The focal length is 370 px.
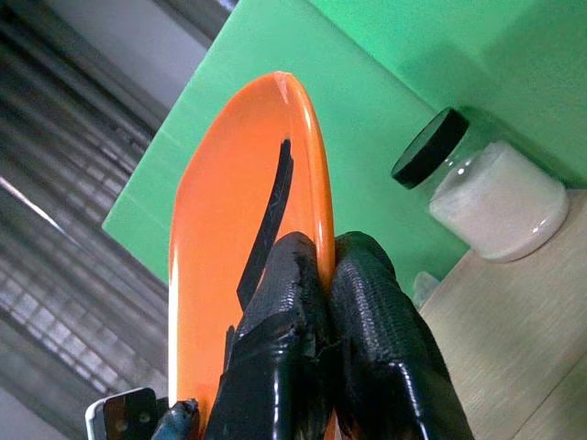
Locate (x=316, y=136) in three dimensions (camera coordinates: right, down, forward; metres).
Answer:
(0.006, -0.020, 0.092)

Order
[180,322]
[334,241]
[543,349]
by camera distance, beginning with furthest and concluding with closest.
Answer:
1. [543,349]
2. [180,322]
3. [334,241]

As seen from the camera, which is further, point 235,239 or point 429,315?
point 429,315

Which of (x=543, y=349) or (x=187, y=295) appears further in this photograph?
(x=543, y=349)

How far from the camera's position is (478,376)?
13.17 inches

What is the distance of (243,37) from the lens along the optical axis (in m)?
0.51

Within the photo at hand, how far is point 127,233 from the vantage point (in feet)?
1.96

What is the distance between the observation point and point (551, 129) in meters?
0.34

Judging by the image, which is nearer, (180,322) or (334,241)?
(334,241)

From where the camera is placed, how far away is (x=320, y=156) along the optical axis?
8.9cm

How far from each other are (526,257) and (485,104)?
0.545 ft

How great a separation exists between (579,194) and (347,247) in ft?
1.36

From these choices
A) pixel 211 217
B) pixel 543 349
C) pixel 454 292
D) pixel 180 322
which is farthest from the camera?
pixel 454 292

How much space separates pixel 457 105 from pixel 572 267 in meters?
0.21

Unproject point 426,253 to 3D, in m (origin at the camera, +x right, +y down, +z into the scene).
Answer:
(0.184, 0.052, 0.516)

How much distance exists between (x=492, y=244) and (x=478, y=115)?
145 millimetres

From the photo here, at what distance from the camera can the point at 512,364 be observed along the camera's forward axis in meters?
0.31

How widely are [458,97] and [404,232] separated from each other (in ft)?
0.62

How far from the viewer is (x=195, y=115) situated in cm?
55.0

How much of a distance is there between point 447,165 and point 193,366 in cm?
31.7

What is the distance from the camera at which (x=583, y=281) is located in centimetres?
30.4

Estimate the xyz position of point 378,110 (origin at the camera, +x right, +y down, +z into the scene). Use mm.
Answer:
(116, -144, 506)

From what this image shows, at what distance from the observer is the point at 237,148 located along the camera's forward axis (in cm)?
18.3
